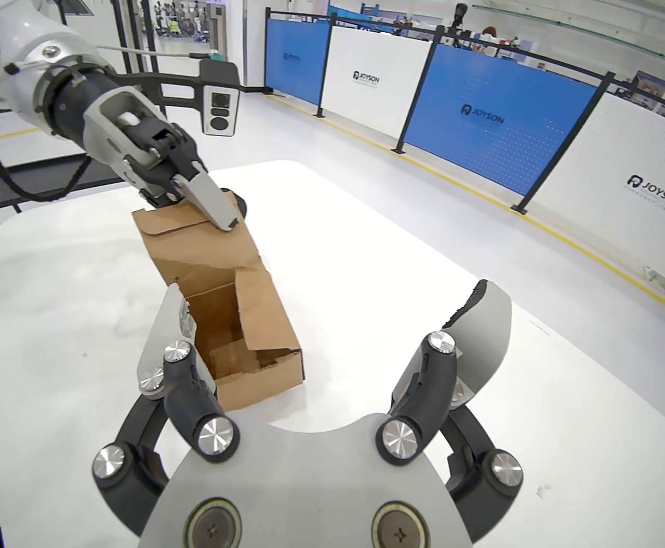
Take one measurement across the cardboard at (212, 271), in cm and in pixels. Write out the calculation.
Actual size ~ 17.9 cm
Edge pixels: (180, 203), (272, 395)
Apparent size = sqrt((272 - 180)**2 + (395 - 203)**2) = 213 px
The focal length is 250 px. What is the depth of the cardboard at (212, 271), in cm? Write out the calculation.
Depth = focal length * actual size / apparent size = 250 * 17.9 / 213 = 21.0 cm
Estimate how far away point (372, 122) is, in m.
2.978
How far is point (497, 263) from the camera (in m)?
1.543
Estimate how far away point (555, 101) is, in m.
1.662
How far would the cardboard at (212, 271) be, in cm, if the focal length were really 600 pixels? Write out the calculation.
Depth = focal length * actual size / apparent size = 600 * 17.9 / 213 = 50.4 cm
